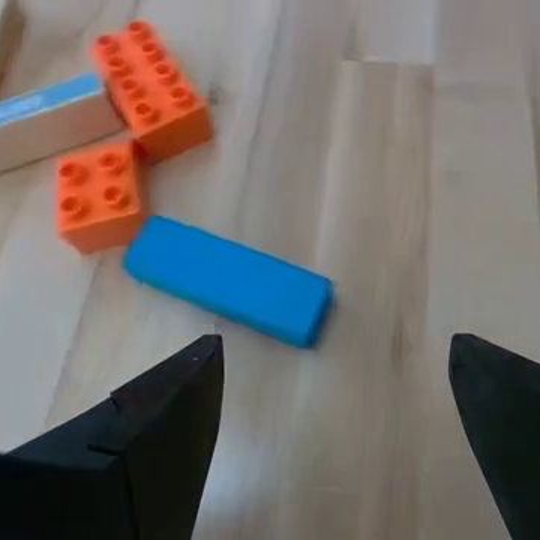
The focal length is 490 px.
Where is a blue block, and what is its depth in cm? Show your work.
Pixel: (230, 281)
Edges: (135, 240), (325, 318)
Span in the image = sqrt((325 - 135)^2 + (318 - 240)^2) = 205 px
True span ≈ 7.7 cm
Depth = focal length * true span / span in the image = 490 * 7.7 / 205 = 18.4 cm
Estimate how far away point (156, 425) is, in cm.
6.7
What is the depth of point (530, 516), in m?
0.078
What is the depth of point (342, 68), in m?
0.232
